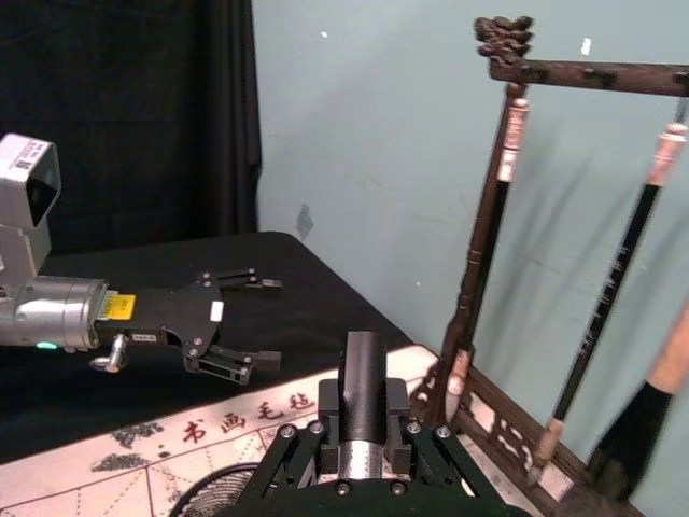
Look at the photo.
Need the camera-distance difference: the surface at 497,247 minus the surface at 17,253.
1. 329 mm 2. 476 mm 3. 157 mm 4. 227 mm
3

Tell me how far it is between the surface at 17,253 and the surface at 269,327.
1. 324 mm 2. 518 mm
1

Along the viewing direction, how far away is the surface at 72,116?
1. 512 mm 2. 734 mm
2

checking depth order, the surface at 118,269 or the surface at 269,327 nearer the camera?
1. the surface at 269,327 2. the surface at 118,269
1

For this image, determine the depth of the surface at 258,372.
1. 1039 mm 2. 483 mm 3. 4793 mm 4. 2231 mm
2

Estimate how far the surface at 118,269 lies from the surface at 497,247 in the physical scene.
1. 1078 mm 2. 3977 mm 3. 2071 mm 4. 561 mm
4

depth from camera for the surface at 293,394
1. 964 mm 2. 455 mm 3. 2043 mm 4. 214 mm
2

